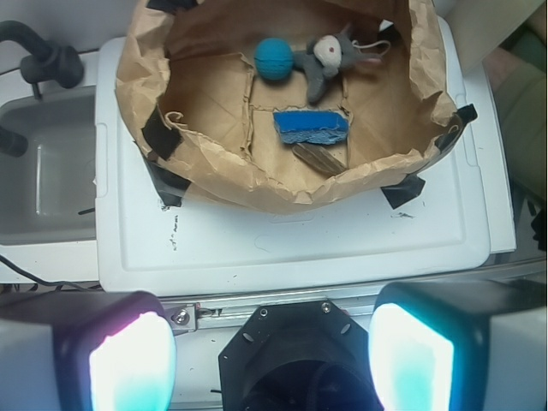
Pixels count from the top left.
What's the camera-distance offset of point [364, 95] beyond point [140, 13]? Roughly 103 mm farther from the camera.
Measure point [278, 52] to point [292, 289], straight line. 236 mm or so.
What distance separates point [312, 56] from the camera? Around 279 mm.
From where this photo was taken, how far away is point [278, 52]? Roughly 272 mm from the viewpoint.
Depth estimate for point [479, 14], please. I'd say 250 mm.
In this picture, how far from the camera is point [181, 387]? 296 mm or so.
